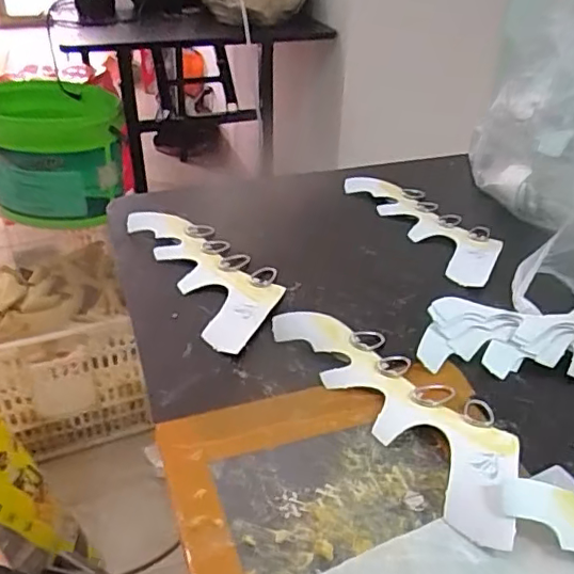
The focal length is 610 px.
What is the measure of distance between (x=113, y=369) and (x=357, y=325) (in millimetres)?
871

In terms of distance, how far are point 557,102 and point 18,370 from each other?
1035mm

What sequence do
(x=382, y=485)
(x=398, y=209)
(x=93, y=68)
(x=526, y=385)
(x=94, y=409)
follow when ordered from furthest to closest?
1. (x=93, y=68)
2. (x=94, y=409)
3. (x=398, y=209)
4. (x=526, y=385)
5. (x=382, y=485)

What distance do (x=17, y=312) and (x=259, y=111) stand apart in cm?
77.7

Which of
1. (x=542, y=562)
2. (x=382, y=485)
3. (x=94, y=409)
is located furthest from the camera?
(x=94, y=409)

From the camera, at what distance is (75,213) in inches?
55.63

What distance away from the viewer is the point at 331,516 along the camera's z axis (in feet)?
1.131

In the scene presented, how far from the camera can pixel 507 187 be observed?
63.2 cm

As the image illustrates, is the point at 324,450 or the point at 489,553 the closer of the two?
the point at 489,553

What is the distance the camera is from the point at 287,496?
35.6 cm

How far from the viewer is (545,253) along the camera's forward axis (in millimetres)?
543

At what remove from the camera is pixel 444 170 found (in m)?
0.768

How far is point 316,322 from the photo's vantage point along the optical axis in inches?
18.85

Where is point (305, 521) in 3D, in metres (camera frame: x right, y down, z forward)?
(0.011, 0.132, 0.342)

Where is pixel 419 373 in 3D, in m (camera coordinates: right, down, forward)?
(0.098, 0.064, 0.447)

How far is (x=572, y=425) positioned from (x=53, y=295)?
137.1cm

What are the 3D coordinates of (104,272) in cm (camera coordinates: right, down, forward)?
(-49.5, -3.9, 163.8)

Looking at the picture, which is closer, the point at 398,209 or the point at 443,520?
the point at 443,520

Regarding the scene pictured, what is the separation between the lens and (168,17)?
4.955 ft

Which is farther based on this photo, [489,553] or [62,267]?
[62,267]

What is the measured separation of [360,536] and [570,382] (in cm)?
21.5

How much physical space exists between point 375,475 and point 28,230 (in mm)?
1516

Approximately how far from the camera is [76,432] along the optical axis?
128.4 centimetres
